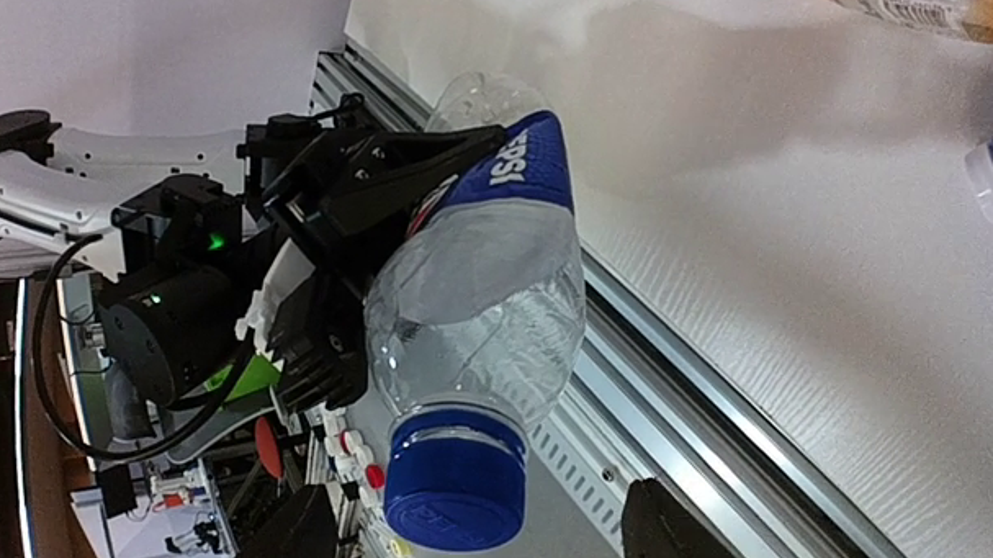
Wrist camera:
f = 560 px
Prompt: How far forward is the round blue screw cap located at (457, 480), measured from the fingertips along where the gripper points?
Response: 1.1 cm

